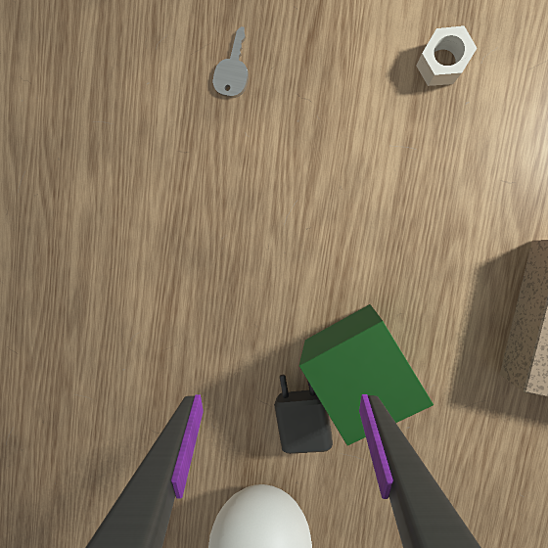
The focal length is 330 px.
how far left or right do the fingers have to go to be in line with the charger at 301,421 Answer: Estimate: 1.5 centimetres right.
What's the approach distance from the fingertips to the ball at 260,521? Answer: 1.0 centimetres or so.
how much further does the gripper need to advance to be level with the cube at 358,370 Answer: The cube at 358,370: 3.7 centimetres.
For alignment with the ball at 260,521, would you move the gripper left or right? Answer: Looks like left.
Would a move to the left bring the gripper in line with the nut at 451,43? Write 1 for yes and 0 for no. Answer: 0
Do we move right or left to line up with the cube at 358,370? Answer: Right, judging by the image.
